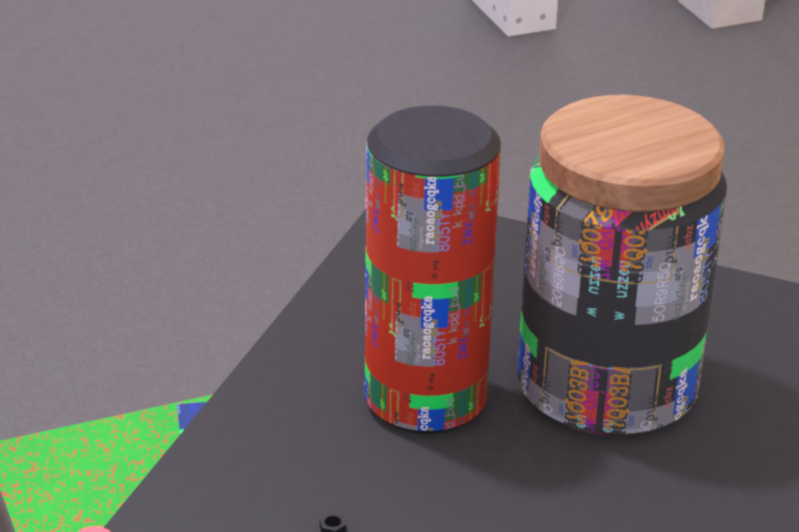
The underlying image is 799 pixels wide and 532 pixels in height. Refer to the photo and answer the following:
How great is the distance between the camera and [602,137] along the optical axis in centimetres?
70.6

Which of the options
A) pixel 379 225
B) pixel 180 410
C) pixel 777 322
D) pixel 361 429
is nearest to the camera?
pixel 379 225

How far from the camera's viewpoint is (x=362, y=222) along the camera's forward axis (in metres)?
0.890

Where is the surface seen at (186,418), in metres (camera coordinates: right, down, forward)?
(-0.149, 0.107, 1.229)

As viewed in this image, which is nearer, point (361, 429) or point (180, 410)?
point (361, 429)

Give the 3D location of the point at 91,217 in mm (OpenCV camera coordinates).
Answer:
(-472, -74, 2690)

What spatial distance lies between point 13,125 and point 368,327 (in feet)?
7.532

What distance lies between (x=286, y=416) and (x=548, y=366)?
0.376ft

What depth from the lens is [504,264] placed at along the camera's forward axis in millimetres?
860

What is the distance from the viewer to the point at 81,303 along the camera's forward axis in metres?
2.496

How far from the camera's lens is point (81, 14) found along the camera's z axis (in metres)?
3.292

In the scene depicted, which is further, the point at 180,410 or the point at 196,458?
the point at 180,410

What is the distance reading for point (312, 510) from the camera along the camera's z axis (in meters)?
0.706

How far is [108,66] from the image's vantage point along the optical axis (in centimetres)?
311.4

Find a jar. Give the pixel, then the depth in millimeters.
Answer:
(620, 263), 694 millimeters

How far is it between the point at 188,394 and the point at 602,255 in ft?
5.503

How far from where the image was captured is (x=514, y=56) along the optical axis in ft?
10.422

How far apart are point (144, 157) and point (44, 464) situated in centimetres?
165.7
